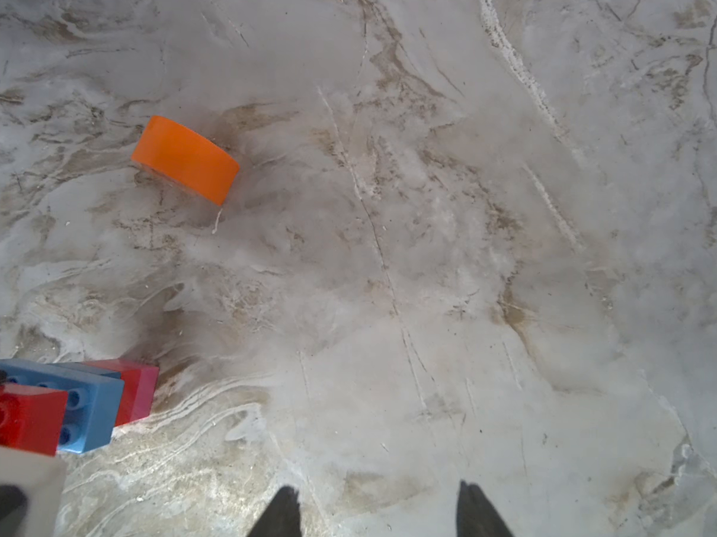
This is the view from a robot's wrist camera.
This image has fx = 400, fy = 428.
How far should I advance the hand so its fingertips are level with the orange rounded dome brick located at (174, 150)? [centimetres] 20.0 cm
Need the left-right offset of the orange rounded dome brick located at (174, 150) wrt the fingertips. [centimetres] left by 13.5 cm
